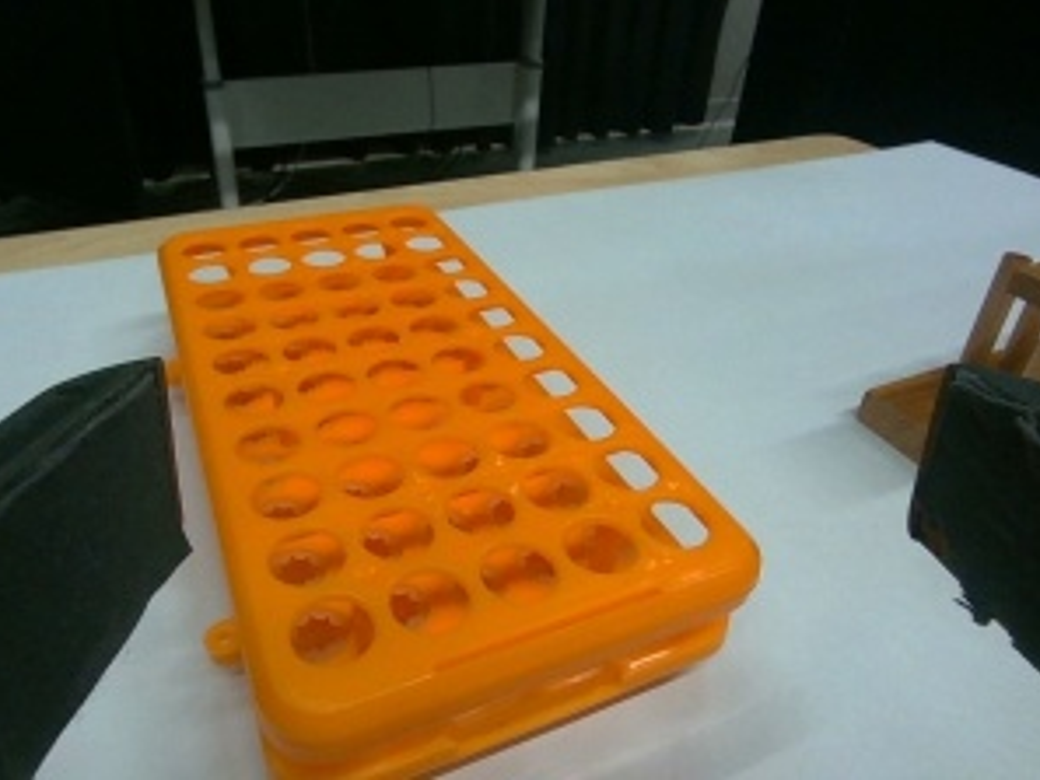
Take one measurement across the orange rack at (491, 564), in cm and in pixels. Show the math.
True span ≈ 12.4 cm
Edges: (220, 513), (672, 458)
Span in the image = √((672 - 220)² + (513 - 458)²) = 455 px
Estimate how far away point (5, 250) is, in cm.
45.7
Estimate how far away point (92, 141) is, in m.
1.584
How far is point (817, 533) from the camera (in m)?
0.262
